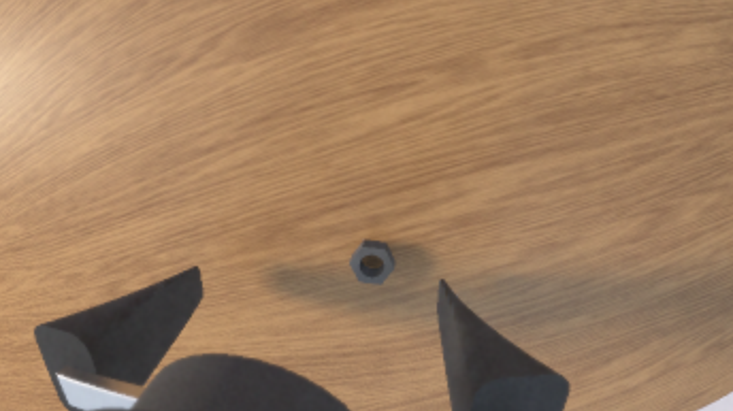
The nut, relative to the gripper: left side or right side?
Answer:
right
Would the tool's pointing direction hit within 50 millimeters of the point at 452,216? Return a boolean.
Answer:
false
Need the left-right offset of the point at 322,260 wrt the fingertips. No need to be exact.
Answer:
2 millimeters to the right
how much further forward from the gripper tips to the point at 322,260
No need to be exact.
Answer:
approx. 12 millimeters
